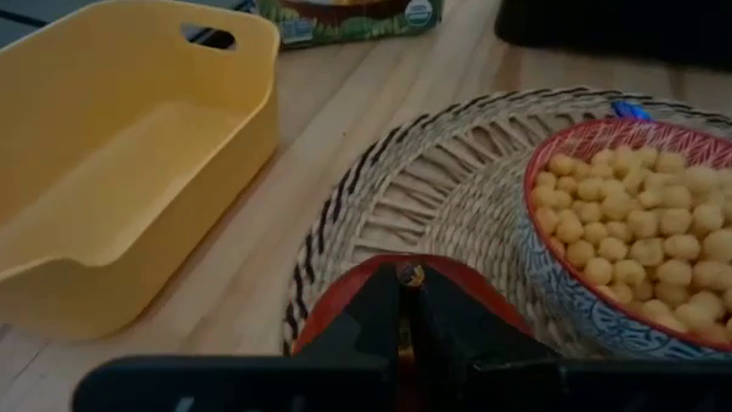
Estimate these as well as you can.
Q: quick q: point (347, 207) under 160 millimetres from the cam? Reply YES or NO.
A: NO
Q: Distance of point (450, 175) from the lens? Answer in a sentence.
A: The scene depth at point (450, 175) is 258 millimetres.
Q: please estimate depth for point (0, 288)
Answer in a sentence.
A: Point (0, 288) is at a depth of 132 millimetres.
Q: What's the range from the camera to point (141, 92)? Answer in a sentence.
A: By my estimate, point (141, 92) is 295 millimetres from the camera.
Q: Estimate the distance from the camera to point (26, 73). Answer in a sentence.
A: By my estimate, point (26, 73) is 233 millimetres from the camera.
Q: Is point (623, 277) more distant from the camera than 87 millimetres? Reply YES or NO.
A: YES
